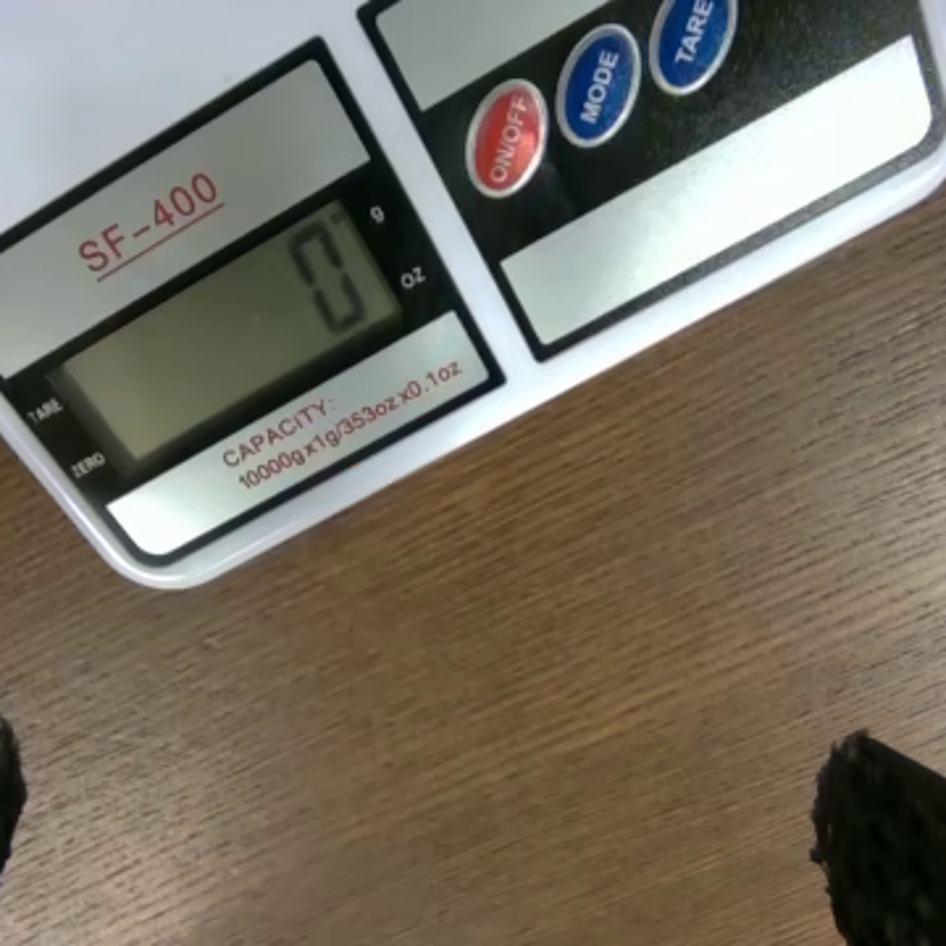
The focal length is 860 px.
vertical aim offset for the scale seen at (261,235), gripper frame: 49 millimeters up
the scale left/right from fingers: 25 millimeters left
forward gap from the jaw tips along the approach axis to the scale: 56 millimeters
